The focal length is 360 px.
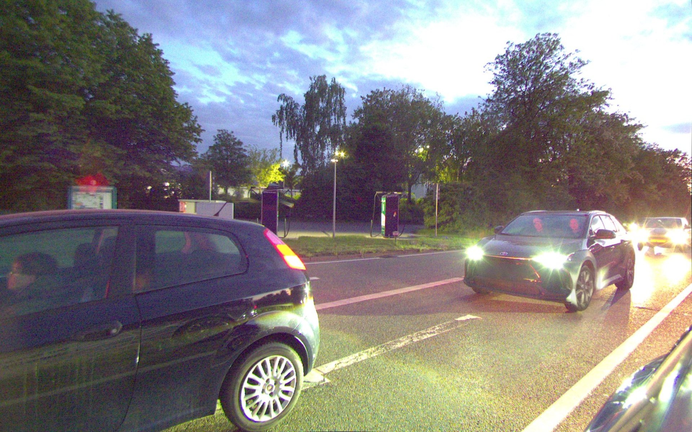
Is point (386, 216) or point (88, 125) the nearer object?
point (386, 216)

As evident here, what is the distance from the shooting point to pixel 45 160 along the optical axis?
17.8 metres

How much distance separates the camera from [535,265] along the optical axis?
552cm

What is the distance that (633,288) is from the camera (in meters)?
7.30

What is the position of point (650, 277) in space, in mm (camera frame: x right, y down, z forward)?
(7352, 1514, 8522)

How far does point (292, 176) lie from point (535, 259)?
52453 mm

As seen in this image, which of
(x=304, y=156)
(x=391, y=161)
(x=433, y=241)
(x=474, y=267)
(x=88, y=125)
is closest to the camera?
(x=474, y=267)

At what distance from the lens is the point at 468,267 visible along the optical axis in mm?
6685

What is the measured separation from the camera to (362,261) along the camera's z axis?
10.9 metres

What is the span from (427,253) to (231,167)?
37.1 meters

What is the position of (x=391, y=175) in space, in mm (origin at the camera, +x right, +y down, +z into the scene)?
(5215, -3639, 37560)

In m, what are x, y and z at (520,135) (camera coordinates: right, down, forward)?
(17.39, -7.14, 34.67)

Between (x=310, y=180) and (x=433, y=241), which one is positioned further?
(x=310, y=180)

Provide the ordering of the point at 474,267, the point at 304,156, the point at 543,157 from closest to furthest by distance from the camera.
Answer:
1. the point at 474,267
2. the point at 543,157
3. the point at 304,156

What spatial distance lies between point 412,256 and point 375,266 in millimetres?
2722

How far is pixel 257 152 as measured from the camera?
6913cm

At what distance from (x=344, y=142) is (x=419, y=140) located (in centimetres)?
1401

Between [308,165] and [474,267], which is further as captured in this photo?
[308,165]

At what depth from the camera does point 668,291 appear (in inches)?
274

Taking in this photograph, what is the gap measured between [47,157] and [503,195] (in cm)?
2810

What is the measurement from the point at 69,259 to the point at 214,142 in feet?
157

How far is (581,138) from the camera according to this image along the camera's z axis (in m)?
32.3

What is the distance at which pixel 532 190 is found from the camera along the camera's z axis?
29587 mm
